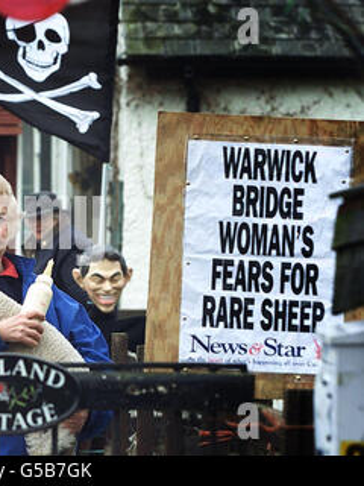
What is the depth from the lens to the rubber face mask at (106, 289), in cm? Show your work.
Edge pixels: (75, 270), (122, 293)
True size across the line of sight ≈ 27.6 cm
Apparent size = √((122 − 75)² + (293 − 270)²) = 52 px
Focal length ≈ 1800 px
Depth = focal length × true size / apparent size = 1800 × 27.6 / 52 = 955.4 cm
